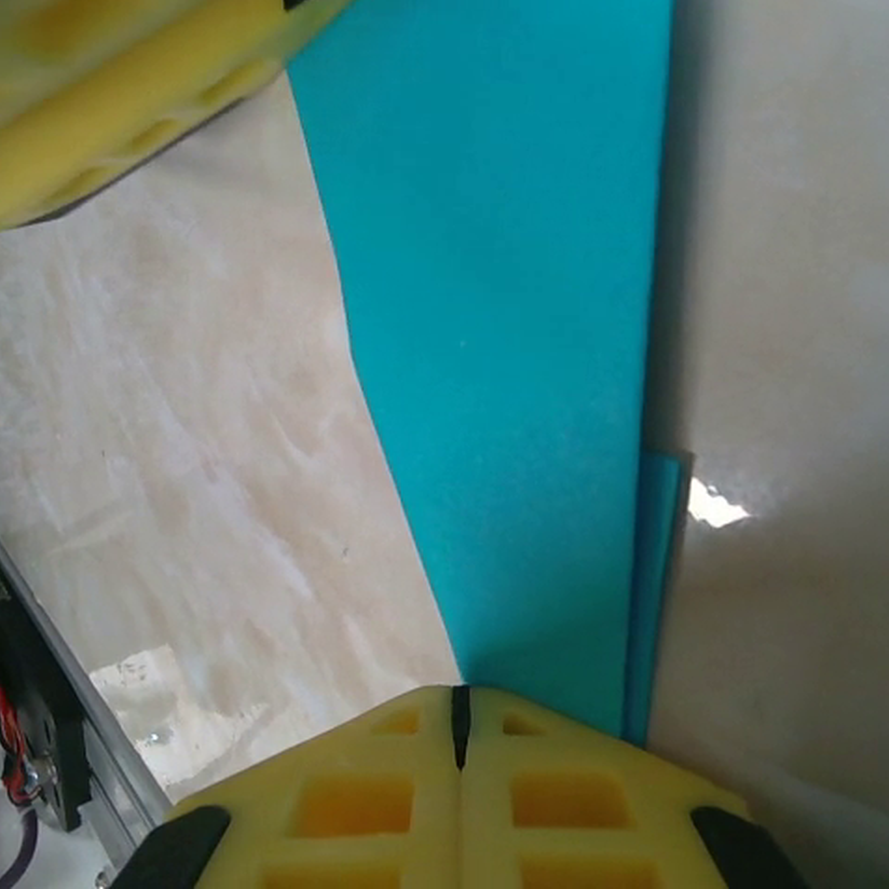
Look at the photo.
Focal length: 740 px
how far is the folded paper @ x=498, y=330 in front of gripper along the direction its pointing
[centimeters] 0.6 cm.
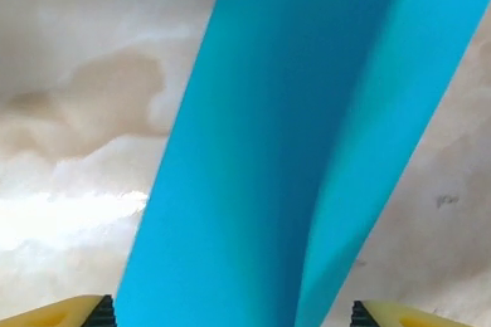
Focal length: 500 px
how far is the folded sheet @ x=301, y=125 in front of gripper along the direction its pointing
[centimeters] 8.3 cm.
